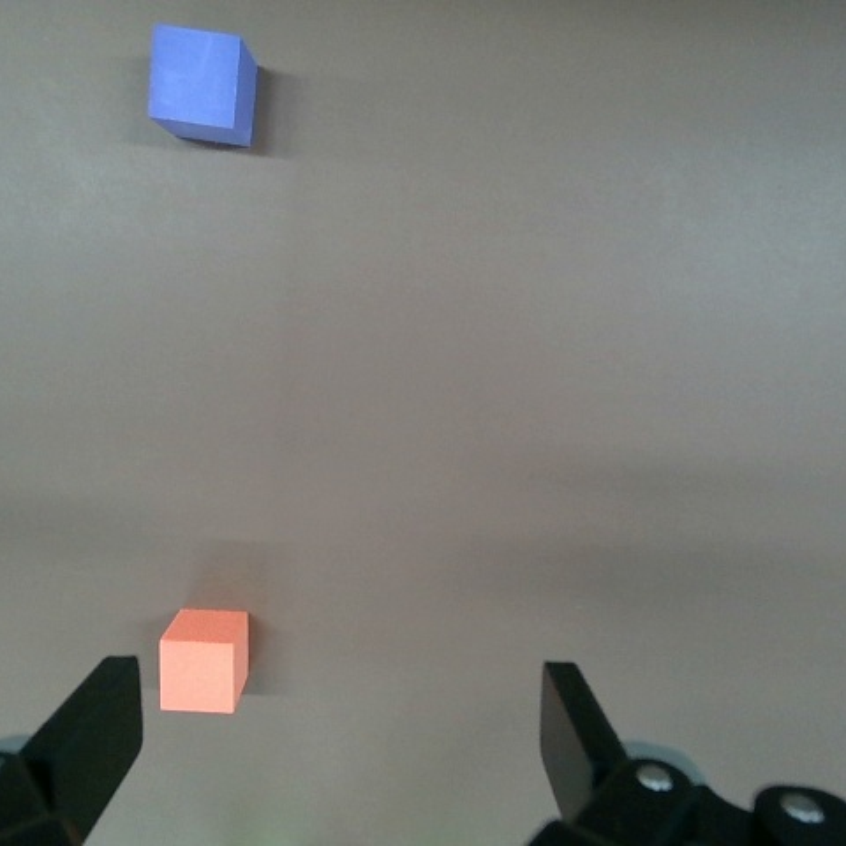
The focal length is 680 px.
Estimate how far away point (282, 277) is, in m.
0.551
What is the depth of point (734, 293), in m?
0.558
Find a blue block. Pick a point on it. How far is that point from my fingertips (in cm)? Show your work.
Where the fingertips would meet: at (347, 674), depth ≈ 16.4 cm
Blue block: at (201, 71), depth ≈ 46.4 cm
Forward = object depth - fingertip depth = 46.4 - 16.4 = 30.0 cm
Right of the fingertips ≈ -12.0 cm
Down from the fingertips ≈ -30.2 cm
Distance = sqrt(forward^2 + right^2 + down^2) = sqrt(30.0^2 + (-12.0)^2 + (-30.2)^2) = 44.2 cm
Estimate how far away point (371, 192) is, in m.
0.539
